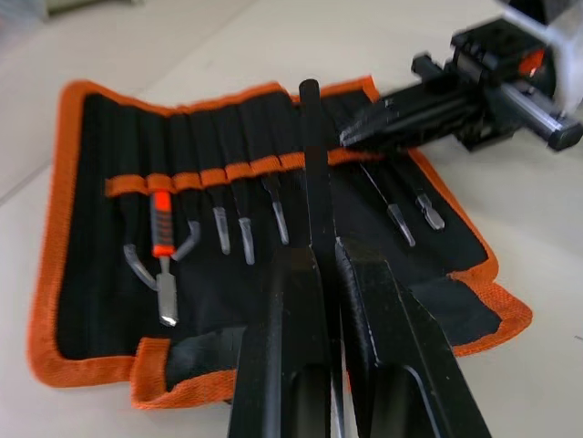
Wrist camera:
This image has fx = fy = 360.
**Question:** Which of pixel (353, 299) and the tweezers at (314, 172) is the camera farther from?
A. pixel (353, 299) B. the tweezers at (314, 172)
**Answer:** B

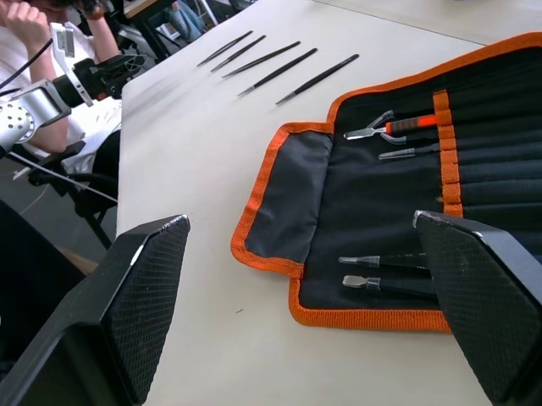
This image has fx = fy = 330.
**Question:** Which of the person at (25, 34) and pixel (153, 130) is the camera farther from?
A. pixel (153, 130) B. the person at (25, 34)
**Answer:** B

